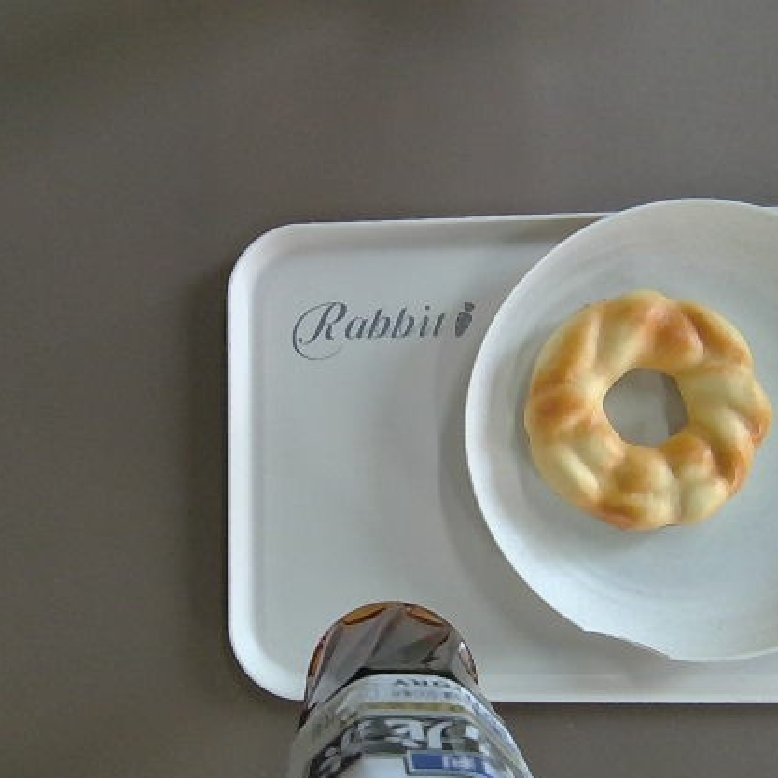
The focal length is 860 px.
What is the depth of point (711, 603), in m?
0.391
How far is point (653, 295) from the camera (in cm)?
38.0
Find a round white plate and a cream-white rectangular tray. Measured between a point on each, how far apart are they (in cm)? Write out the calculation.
Round white plate: pixel (736, 586), depth: about 39.1 cm
Cream-white rectangular tray: pixel (359, 321), depth: about 41.5 cm
Difference in the image plane: about 21.1 cm
Depth difference = 41.5 - 39.1 = 2.4 cm
Distance = sqrt(difference in the image plane^2 + depth difference^2) = sqrt(21.1^2 + 2.4^2) = 21.2 cm
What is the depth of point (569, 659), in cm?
39.9
